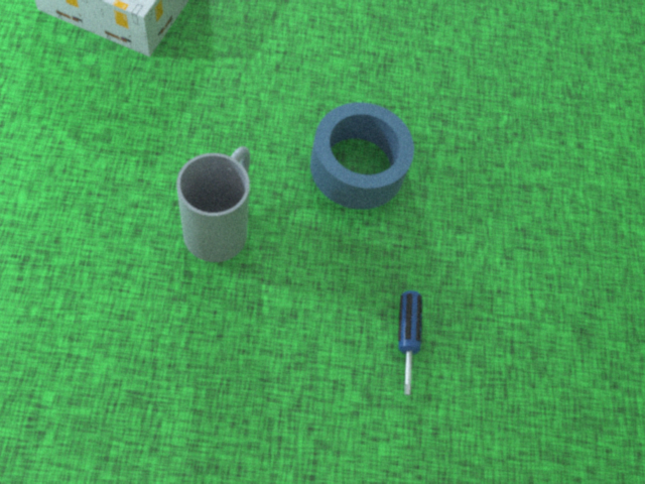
Find the distance between point <400, 178> and the camera. Give it in inches. Roughly is fine.
30
Find the depth of the mug at <215, 194>. Give it in inches. Roughly is fine.
30
Please identify which of point <249, 408> and point <232, 141> is nearest the camera.
point <249, 408>
Give me the range from the camera to the screwdriver at <410, 331>. Give it in inches. Roughly is fine.
28
